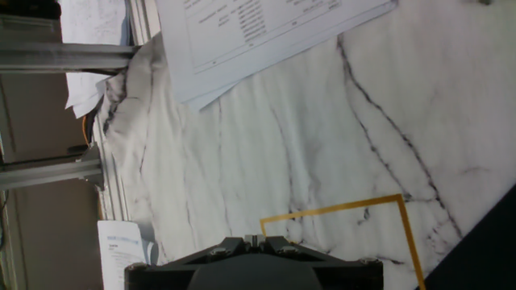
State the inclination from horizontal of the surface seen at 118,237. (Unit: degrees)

1°

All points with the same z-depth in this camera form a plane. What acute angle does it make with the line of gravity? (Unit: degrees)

44°

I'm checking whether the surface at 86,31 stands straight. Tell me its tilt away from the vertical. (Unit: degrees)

88°

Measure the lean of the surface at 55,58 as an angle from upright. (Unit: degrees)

18°

